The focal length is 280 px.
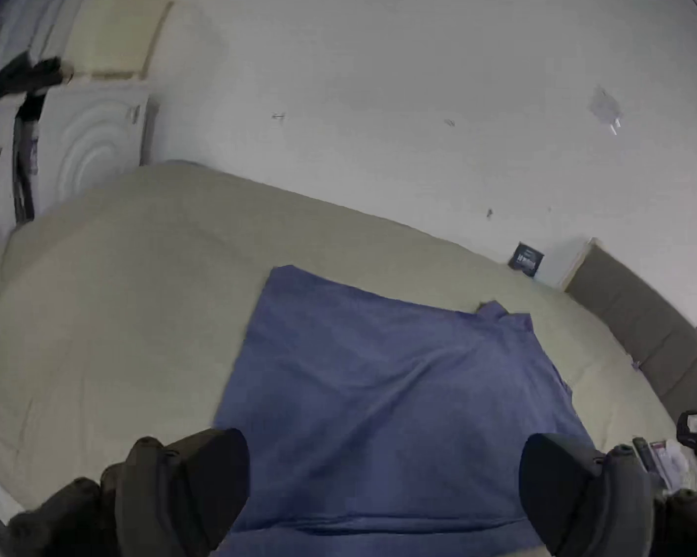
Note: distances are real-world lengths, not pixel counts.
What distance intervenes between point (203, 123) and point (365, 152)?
0.727m

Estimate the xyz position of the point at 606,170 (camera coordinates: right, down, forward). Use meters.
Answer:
(1.217, -0.585, 0.900)

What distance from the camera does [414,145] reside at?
39.89 inches

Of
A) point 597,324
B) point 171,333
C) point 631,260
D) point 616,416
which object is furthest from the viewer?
point 631,260

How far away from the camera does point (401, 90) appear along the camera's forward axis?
0.915 metres

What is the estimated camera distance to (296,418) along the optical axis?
0.955 feet

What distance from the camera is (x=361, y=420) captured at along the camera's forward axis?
0.309 meters

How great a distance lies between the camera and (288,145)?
41.49 inches

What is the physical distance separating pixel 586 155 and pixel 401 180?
0.904 meters

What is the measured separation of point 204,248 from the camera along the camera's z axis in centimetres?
53.1

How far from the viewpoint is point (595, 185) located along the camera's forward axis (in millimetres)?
950

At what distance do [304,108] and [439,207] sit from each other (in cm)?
69.1

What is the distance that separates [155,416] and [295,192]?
103.7cm

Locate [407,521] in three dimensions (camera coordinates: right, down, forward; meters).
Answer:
(0.051, 0.248, 0.207)

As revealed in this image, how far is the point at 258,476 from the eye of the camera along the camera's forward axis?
225mm

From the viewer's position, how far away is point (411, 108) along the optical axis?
0.944 metres

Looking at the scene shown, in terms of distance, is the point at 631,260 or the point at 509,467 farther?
the point at 631,260

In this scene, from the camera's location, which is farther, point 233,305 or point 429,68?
point 429,68

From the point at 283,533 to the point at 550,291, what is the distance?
129.4cm

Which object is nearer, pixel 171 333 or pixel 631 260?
pixel 171 333

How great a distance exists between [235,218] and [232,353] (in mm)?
454

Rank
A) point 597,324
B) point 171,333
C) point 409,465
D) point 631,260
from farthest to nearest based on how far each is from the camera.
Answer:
1. point 631,260
2. point 597,324
3. point 171,333
4. point 409,465

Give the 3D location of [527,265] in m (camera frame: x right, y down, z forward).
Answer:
(0.882, -0.085, 1.200)
